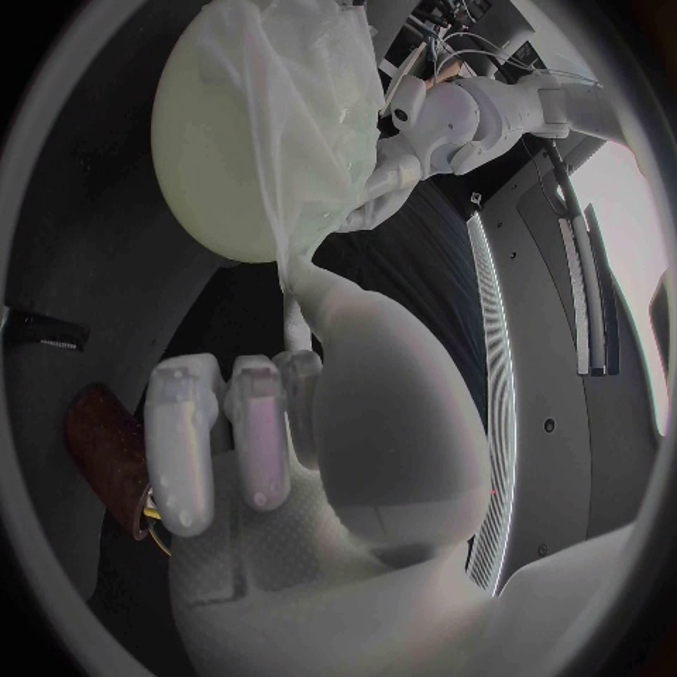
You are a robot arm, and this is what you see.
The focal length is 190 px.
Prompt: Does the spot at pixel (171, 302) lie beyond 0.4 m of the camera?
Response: no

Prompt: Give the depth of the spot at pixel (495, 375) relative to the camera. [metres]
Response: 1.137 m

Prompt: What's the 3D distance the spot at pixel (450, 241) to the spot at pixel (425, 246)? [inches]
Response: 21.4 in

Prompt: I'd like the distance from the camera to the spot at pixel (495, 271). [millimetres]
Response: 1412 mm

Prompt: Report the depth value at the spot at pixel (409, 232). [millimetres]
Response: 1129 mm

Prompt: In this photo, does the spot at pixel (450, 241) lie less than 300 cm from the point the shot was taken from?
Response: yes

